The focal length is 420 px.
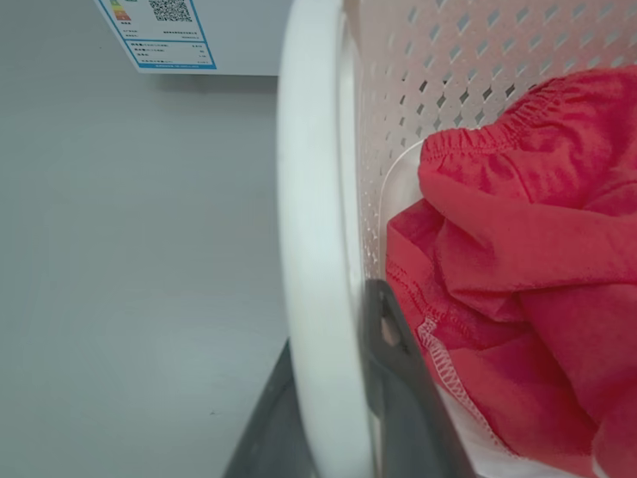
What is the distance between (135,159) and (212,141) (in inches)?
3.44

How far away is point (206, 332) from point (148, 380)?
66mm

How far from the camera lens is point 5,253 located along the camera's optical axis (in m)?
0.37

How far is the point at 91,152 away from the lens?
383 millimetres

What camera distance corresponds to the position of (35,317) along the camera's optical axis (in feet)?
1.15

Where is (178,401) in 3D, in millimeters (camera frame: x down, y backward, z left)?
(120, -304, 103)

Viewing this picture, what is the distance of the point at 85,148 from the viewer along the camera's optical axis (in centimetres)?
38.5

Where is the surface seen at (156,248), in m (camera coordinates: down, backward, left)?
(0.009, -0.353, 0.131)

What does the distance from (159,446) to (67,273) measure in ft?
0.55

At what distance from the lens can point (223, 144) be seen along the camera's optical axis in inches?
12.70

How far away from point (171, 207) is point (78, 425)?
0.18 m

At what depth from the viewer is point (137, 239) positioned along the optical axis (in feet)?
1.19

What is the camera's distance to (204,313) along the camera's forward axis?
0.31 metres

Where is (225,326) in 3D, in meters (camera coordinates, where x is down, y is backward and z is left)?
(0.062, -0.295, 0.065)

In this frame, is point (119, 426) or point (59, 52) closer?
point (119, 426)

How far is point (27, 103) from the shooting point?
40.3 centimetres

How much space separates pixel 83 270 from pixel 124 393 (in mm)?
112

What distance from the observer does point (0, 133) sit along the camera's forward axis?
1.298ft
